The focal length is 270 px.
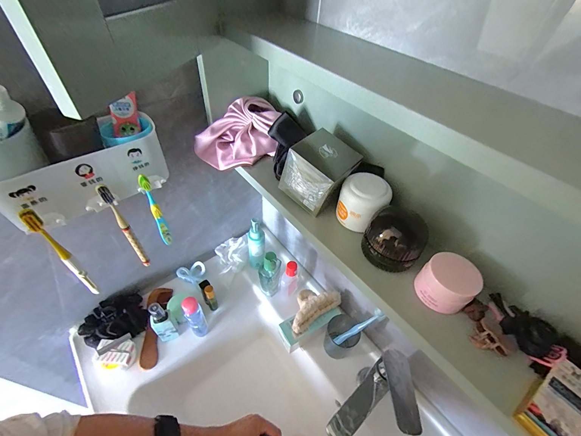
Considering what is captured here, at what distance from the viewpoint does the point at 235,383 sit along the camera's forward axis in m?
0.619

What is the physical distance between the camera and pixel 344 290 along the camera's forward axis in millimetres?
589

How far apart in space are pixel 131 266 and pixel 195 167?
0.816 ft

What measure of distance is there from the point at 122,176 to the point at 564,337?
1.734 ft

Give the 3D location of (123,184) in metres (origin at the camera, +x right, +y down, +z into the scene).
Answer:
(-0.232, -0.046, 0.379)

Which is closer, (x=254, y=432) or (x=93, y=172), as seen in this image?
(x=93, y=172)

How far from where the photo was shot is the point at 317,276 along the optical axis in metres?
0.651

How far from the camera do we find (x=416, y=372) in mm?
514

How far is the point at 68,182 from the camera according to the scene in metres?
0.332

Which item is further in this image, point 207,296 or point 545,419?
point 207,296

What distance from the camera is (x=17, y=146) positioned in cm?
28.5

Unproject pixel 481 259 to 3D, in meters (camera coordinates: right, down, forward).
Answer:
(0.208, 0.045, 0.298)

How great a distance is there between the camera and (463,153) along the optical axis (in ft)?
0.619

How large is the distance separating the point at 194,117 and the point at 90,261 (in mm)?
331

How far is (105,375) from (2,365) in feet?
0.661

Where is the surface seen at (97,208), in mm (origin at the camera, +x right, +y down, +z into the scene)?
(-256, -13, 363)

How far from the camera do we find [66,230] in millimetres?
446

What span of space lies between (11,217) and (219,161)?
25.7 cm

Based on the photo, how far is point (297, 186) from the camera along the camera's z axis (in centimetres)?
34.6

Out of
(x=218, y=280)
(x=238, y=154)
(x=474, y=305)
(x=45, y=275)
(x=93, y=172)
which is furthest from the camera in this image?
(x=218, y=280)

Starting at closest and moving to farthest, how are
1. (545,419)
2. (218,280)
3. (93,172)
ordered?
(545,419) → (93,172) → (218,280)

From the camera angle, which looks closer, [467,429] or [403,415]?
[403,415]

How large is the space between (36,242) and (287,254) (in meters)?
0.493
